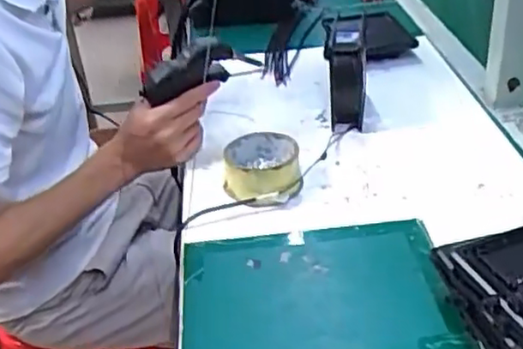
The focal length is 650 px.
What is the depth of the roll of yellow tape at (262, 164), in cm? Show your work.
Edges: (223, 172), (301, 172)
Real span ≈ 8.8 cm
Span in the image = 301 - 223 = 78 px
Distance = focal length * real span / span in the image = 650 * 8.8 / 78 = 73.3 cm
